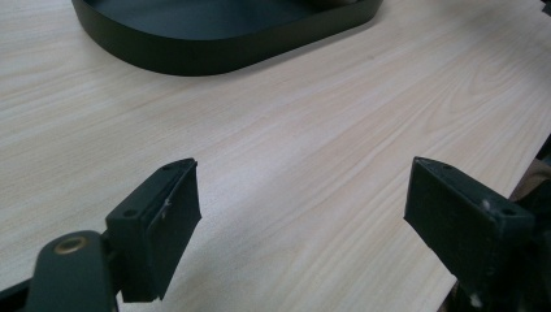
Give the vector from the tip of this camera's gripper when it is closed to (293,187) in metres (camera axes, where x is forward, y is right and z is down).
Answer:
(0.052, 0.001, 0.011)

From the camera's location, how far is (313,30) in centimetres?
22.5

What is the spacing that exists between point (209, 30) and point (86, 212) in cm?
15.5

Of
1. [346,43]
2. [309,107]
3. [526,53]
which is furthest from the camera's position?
[526,53]

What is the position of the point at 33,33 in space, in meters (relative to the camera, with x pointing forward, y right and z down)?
(0.177, -0.153, -0.078)

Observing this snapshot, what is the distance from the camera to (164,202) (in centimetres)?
7.4

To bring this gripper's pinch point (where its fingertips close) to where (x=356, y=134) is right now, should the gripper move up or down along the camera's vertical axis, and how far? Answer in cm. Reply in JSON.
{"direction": "up", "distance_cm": 2.3}

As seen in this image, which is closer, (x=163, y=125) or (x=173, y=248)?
(x=173, y=248)

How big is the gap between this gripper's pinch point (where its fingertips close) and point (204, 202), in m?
0.061

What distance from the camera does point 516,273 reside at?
0.213 feet

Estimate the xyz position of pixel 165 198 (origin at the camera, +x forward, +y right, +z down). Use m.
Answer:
(0.075, -0.029, 0.011)

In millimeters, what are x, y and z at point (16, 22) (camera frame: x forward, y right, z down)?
(178, -164, -85)

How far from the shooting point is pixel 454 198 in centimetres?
7.6

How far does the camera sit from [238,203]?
6.02 inches

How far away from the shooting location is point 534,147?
0.773 feet

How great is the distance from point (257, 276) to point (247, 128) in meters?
0.088

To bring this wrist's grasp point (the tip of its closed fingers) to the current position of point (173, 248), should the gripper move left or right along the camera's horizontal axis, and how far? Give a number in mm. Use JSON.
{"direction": "left", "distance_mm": 38}

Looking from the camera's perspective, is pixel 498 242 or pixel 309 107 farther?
pixel 309 107

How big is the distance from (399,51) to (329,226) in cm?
19.5

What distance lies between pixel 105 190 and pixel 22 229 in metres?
0.035

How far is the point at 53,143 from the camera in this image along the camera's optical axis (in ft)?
0.478

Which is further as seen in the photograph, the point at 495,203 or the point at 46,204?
the point at 46,204

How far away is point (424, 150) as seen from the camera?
0.205 meters

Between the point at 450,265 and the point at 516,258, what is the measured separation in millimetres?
17

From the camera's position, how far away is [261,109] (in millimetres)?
189

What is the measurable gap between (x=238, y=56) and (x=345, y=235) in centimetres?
13.4

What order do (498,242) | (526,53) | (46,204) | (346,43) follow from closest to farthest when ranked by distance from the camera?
1. (498,242)
2. (46,204)
3. (346,43)
4. (526,53)
